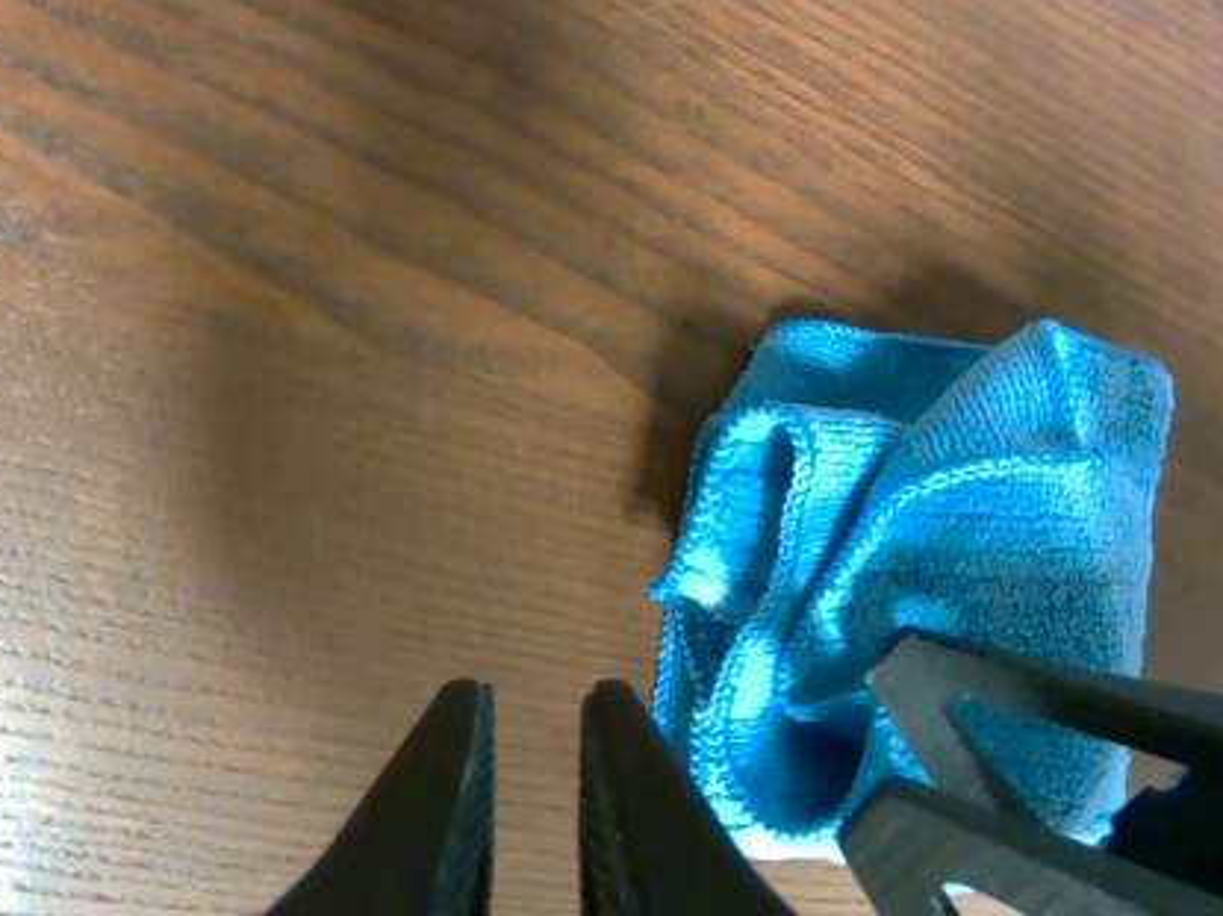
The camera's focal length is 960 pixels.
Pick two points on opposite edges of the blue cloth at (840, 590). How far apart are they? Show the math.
True span ≈ 11.5 cm
Edges: (655, 590), (1144, 590)
Apparent span = 1144 − 655 = 489 px
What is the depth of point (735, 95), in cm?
24.5
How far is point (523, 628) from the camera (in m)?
0.22
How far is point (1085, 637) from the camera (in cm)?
21.2
